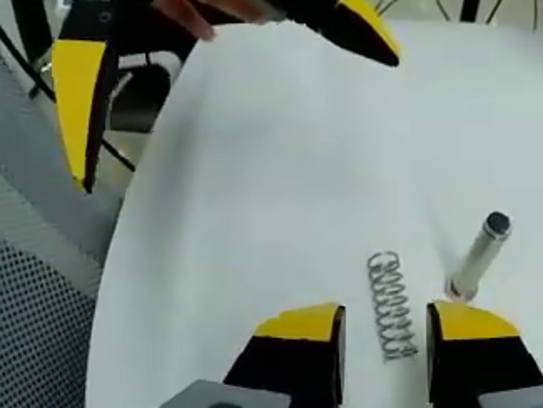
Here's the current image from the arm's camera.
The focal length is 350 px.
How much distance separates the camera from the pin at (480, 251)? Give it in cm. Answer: 12.3 centimeters.
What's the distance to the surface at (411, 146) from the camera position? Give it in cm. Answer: 22.9 centimeters.
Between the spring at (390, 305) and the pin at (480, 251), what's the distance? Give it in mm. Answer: 51 millimeters.
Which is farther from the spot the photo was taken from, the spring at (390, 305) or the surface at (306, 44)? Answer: The surface at (306, 44).
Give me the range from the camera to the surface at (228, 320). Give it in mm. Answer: 167 millimeters.
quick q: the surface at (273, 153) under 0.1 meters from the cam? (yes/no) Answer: No.
